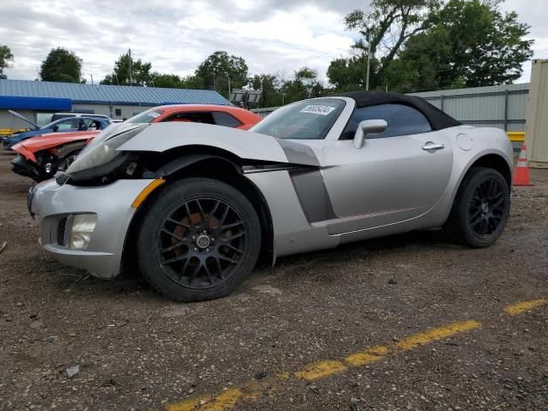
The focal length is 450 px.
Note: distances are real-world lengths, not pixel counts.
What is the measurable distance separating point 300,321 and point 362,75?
158 ft

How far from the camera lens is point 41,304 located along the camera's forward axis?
283cm

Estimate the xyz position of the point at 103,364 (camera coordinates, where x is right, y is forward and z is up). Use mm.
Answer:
(-804, 2117, -751)

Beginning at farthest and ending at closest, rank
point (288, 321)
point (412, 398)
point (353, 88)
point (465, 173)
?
point (353, 88), point (465, 173), point (288, 321), point (412, 398)

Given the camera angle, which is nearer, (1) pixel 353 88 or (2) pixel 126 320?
(2) pixel 126 320

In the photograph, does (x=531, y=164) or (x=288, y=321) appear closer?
(x=288, y=321)

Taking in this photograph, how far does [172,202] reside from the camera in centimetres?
270

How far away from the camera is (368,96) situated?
3.76 metres

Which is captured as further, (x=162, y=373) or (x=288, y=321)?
(x=288, y=321)

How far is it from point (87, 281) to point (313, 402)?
2.05m

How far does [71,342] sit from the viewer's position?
7.66 feet

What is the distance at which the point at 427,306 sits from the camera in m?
2.79

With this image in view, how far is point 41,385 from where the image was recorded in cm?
195

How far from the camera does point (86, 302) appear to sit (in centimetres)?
284

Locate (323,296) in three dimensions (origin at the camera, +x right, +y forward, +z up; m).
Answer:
(0.33, 2.95, -0.60)

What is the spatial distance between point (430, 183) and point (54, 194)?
2.77 meters

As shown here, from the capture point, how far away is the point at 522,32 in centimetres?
4511

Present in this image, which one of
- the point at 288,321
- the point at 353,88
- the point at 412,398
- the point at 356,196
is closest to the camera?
the point at 412,398

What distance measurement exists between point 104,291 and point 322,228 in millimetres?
1562

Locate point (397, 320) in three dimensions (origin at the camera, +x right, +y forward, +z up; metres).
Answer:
(0.71, 2.61, -0.66)

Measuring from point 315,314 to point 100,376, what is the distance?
1.21m

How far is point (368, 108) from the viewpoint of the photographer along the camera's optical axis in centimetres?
365

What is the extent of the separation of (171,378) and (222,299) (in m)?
0.89
